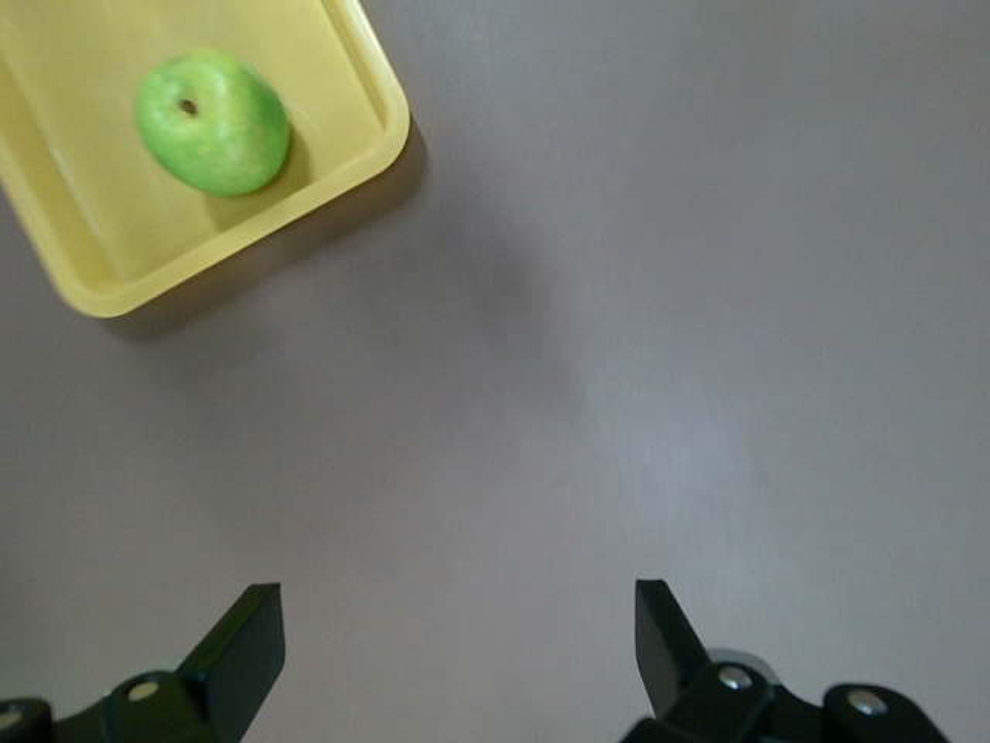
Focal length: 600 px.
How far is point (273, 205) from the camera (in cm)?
39.9
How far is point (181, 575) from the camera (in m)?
0.432
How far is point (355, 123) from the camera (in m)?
0.389
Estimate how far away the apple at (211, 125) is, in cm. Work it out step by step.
True size ≈ 7.4 cm
Endpoints: (167, 170), (259, 78)
Apparent size = √((259 − 167)² + (170 − 78)²) = 130 px
Distance from the camera = focal length × true size / apparent size = 600 × 7.4 / 130 = 34.2 cm
